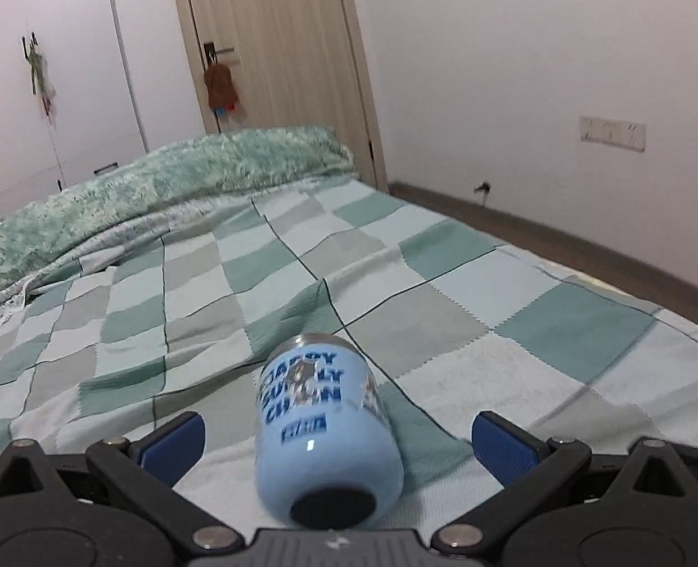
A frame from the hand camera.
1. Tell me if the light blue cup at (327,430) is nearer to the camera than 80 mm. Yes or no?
no
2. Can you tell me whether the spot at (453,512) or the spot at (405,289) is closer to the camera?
spot at (453,512)
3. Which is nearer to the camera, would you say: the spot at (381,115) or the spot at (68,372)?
spot at (68,372)
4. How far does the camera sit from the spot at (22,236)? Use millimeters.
732
